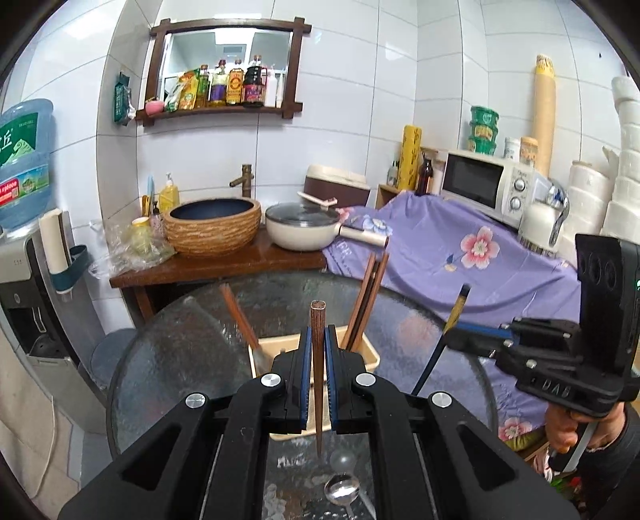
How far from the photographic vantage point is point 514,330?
142 mm

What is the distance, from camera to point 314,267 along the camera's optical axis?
0.871 meters

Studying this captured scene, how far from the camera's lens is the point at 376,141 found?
1205 millimetres

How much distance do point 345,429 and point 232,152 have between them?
1.175 meters

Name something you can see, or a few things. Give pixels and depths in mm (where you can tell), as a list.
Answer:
- brown wooden chopstick (318,360)
- wooden counter (216,268): 740 mm
- purple floral cloth (460,260): 808 mm
- microwave (492,184): 750 mm
- white lidded pan (304,228): 812 mm
- round glass table (180,352)

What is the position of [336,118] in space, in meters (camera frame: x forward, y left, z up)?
(1.078, -0.086, 0.764)

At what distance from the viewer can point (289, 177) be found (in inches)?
45.30

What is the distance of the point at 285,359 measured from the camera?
0.315ft

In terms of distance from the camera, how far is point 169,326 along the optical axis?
486 millimetres

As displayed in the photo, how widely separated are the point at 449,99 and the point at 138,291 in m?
1.638

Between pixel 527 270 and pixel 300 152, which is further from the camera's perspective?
pixel 300 152

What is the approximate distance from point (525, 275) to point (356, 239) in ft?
2.018

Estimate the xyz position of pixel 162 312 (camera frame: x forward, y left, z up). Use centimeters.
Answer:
(52.5, 39.7, -10.9)

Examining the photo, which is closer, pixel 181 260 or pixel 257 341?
pixel 257 341

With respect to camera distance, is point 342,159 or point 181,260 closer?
point 181,260

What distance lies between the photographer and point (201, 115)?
2.813 feet

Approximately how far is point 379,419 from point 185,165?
1.200 meters

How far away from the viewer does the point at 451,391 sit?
0.386 m
